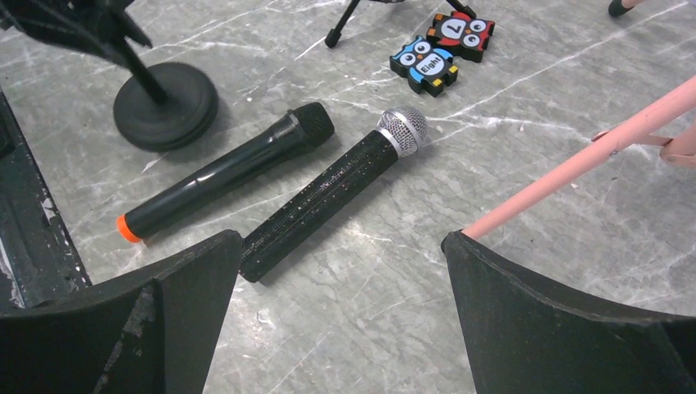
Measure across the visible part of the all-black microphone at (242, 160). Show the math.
Physical size ≈ 24.1 cm
Edge pixels: (117, 227), (329, 115)
Apparent size = √((329 - 117)² + (227 - 115)²) = 240 px
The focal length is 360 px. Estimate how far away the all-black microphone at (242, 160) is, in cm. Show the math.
Distance = focal length × physical size / apparent size = 360 × 24.1 / 240 = 36.1 cm
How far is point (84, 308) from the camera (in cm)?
6.9
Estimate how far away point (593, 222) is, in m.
0.33
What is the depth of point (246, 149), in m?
0.36
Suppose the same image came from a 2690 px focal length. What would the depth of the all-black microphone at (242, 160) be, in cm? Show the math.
Distance = focal length × physical size / apparent size = 2690 × 24.1 / 240 = 270.1 cm
